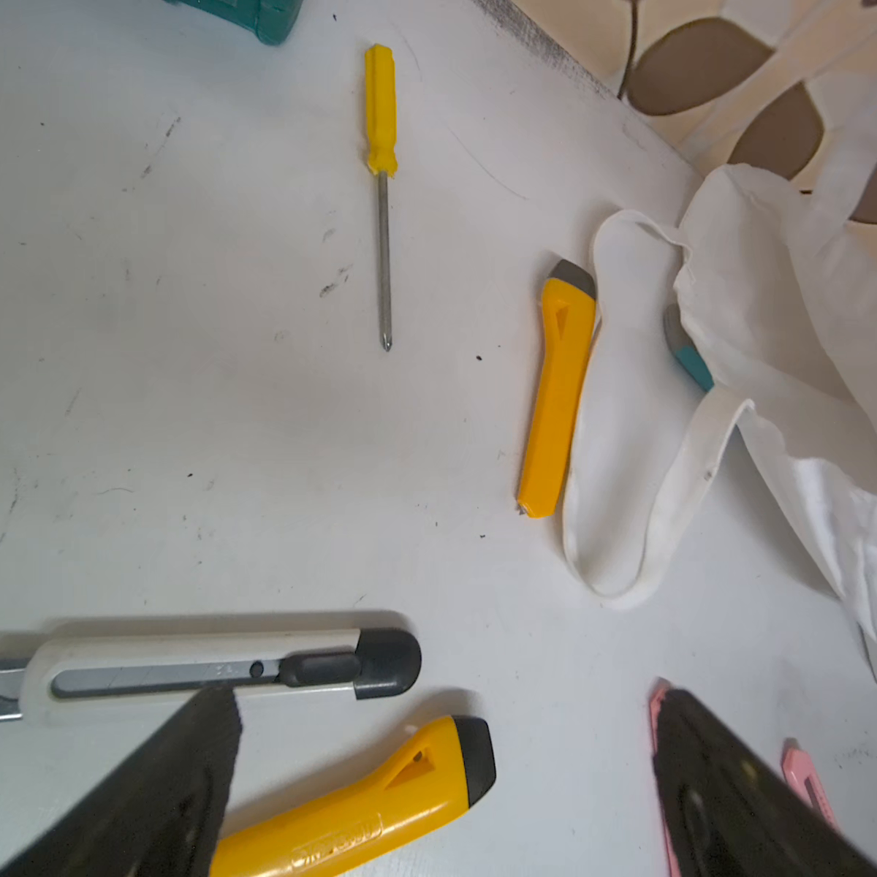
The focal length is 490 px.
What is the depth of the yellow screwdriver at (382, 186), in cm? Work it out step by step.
Physical size ~ 16.4 cm
Edge pixels: (379, 44), (387, 350)
Size in the image = sqrt((387 - 379)**2 + (350 - 44)**2) = 306 px
Depth = focal length * physical size / size in the image = 490 * 16.4 / 306 = 26.3 cm
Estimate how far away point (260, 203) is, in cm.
24.4
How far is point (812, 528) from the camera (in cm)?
31.7
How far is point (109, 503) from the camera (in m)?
0.194
